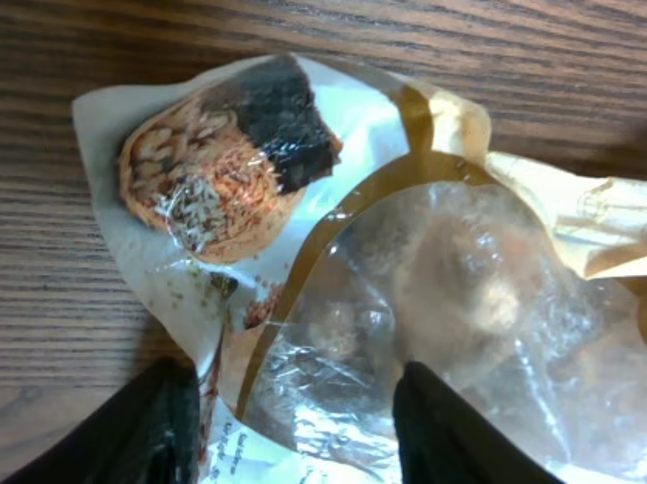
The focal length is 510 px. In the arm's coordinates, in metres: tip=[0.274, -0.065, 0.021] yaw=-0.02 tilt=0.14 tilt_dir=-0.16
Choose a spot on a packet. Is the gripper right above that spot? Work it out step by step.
Packet: at (341, 245)
Spot straight below the gripper: (287, 384)
Offset right in the picture: about 0.009 m
Offset up in the picture: about 0.027 m
Picture right, in the arm's axes = (cos(yaw), sin(yaw)) = (cos(-0.02), sin(-0.02)) = (1.000, -0.020)
Picture up, in the arm's axes = (-sin(yaw), cos(yaw)) = (0.020, 1.000)
Move = offset right * picture right + offset up * picture up = 0.009 * (1.000, -0.020) + 0.027 * (0.020, 1.000) = (0.010, 0.027) m
New position = tip + move = (0.274, -0.065) + (0.010, 0.027) = (0.284, -0.038) m
Distance to move = sqrt(0.010^2 + 0.027^2) = 0.029 m
Lined up (within 0.02 m)? 0.029 >= 0.02, so no
